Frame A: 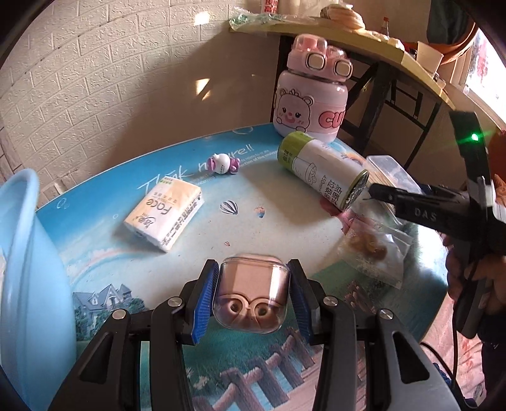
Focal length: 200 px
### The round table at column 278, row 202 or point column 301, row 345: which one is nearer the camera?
point column 301, row 345

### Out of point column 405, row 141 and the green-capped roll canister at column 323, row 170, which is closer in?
the green-capped roll canister at column 323, row 170

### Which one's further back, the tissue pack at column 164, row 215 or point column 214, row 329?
the tissue pack at column 164, row 215

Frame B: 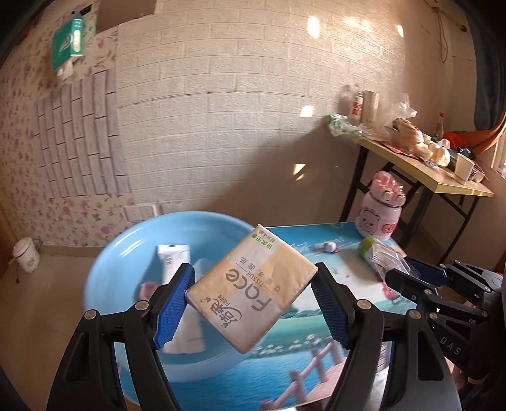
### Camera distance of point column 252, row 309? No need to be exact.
87 millimeters

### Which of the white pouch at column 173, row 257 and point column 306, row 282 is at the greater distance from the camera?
the white pouch at column 173, row 257

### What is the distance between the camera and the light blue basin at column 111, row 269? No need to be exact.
214 millimeters

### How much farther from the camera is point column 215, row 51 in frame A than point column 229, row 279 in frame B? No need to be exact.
382 millimeters

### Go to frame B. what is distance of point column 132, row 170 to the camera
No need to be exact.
727 millimeters

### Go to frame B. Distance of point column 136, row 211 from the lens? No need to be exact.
843 millimeters

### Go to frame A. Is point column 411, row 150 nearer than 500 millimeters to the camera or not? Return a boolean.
false

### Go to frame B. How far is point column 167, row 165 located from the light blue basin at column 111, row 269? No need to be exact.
628 millimeters

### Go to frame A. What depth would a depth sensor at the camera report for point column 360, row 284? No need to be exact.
136 millimeters

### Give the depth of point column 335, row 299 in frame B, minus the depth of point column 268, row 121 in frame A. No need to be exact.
-747 millimeters

